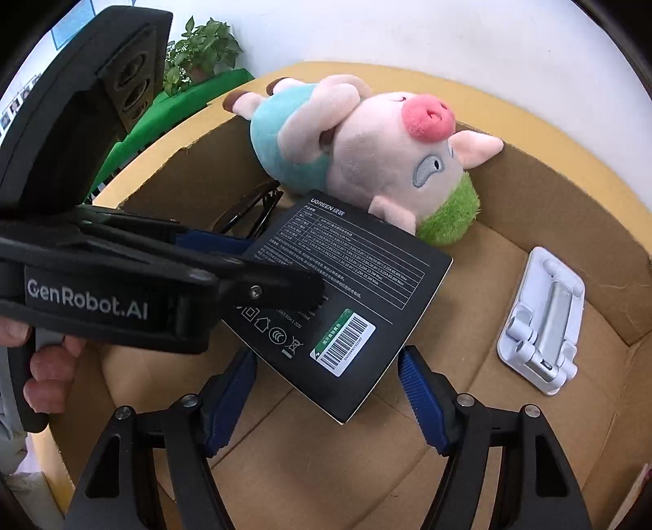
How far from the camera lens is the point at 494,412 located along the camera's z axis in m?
0.065

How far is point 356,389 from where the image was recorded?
0.314 feet

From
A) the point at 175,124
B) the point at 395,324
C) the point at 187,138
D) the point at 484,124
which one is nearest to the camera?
the point at 395,324

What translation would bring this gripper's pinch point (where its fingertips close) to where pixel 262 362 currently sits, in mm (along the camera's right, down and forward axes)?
(-42, 13, 21)

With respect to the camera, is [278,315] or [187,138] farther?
[187,138]

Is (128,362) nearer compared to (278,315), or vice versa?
(278,315)

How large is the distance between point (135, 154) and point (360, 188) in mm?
993

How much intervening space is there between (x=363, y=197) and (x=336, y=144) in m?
0.034

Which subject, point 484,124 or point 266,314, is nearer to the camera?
point 266,314

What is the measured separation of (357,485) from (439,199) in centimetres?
17.1

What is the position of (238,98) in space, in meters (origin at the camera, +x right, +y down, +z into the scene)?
(-0.072, -0.151, 0.154)

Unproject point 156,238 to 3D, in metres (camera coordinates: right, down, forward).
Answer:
(-0.090, -0.024, 0.109)

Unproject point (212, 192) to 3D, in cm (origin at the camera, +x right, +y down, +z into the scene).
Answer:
(-10.3, -8.3, 20.1)

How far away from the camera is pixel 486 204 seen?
0.166m

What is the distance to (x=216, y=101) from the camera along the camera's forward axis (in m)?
0.470

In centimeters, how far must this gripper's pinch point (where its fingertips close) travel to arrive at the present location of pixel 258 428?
6.7

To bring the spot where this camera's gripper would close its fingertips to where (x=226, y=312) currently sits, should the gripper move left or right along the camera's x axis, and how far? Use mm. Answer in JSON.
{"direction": "left", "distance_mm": 51}

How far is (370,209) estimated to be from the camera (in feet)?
0.454

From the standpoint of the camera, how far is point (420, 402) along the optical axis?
0.085 meters

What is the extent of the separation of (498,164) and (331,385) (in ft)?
0.595

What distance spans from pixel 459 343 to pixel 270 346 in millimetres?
113

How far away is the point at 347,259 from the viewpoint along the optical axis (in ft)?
0.408

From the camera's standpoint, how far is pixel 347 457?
11.7 centimetres

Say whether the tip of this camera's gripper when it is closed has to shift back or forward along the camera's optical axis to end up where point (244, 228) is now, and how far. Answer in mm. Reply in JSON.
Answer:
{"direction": "forward", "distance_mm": 71}

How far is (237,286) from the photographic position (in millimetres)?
77

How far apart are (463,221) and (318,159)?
9.7cm

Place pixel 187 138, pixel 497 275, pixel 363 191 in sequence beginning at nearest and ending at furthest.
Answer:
pixel 363 191
pixel 497 275
pixel 187 138
